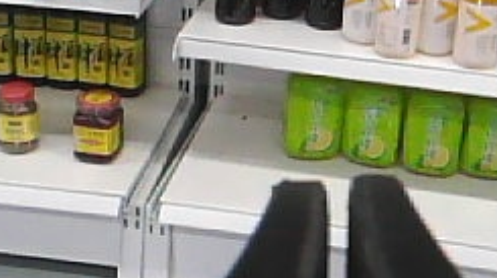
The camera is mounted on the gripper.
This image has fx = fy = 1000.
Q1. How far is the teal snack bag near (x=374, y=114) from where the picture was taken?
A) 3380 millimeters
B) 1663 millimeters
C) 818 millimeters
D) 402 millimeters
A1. B

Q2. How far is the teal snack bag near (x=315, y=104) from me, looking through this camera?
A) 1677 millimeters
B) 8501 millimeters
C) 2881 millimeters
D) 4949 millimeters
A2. A

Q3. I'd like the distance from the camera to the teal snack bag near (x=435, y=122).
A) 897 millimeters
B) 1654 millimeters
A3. B

